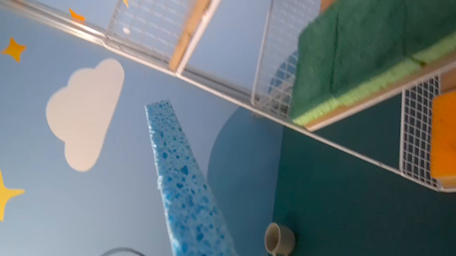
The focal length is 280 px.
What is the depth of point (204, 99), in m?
0.87
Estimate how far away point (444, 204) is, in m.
0.39
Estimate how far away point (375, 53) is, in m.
0.23
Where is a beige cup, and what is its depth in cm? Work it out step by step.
Location: (281, 240)
Endpoints: (264, 239), (293, 248)
Span in pixels = sqrt((293 - 264)^2 + (248 - 239)^2) = 30 px
Physical span: about 7.2 cm
Depth = focal length * physical span / span in pixels = 280 * 7.2 / 30 = 67.2 cm
